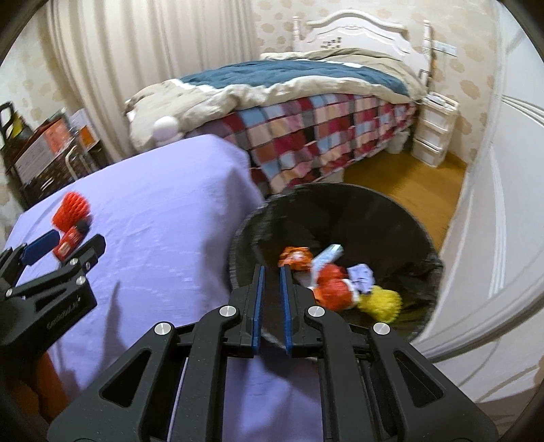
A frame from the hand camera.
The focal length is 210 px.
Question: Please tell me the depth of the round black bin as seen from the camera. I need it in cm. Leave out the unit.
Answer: 27.8

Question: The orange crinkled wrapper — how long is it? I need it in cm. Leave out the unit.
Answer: 5.3

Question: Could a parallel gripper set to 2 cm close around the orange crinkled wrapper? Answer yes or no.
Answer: No

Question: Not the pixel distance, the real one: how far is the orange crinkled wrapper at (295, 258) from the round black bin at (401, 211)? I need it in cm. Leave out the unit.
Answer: 18.1

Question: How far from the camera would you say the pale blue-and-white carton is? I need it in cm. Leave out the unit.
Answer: 34.1

